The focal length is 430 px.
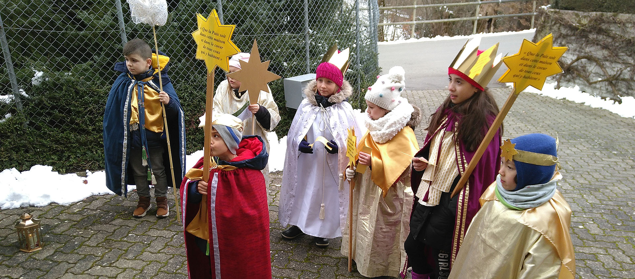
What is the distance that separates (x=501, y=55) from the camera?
2557 mm

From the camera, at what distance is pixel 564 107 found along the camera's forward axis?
9.88 metres

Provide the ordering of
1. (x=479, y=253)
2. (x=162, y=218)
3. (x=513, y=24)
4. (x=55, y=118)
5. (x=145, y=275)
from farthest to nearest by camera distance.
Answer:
(x=513, y=24) → (x=55, y=118) → (x=162, y=218) → (x=145, y=275) → (x=479, y=253)

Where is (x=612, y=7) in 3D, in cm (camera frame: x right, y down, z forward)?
(687, -309, 995)

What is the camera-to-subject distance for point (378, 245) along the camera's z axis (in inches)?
128

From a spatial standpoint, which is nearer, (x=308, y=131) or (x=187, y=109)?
(x=308, y=131)

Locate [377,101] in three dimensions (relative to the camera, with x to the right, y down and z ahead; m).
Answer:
(0.43, -0.27, 3.06)

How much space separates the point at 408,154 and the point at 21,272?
10.6 ft

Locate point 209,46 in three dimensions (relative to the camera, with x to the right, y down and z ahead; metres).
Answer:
(-0.65, -0.56, 2.57)

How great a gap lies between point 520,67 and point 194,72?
16.4 feet

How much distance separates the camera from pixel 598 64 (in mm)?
10367

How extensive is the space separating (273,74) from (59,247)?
102 inches

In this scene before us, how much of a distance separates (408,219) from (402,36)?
16594mm

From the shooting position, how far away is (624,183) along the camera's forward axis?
222 inches

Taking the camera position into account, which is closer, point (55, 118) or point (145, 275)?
point (145, 275)

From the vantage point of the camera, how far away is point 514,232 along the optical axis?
2.05 meters

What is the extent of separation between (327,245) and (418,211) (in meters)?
1.39

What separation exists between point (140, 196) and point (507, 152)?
3.73 m

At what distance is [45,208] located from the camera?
4.61 m

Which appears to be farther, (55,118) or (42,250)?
(55,118)

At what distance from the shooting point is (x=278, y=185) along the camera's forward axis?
5477mm

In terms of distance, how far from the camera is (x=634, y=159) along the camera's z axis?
6.51 metres

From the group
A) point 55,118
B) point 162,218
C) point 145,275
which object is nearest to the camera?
point 145,275
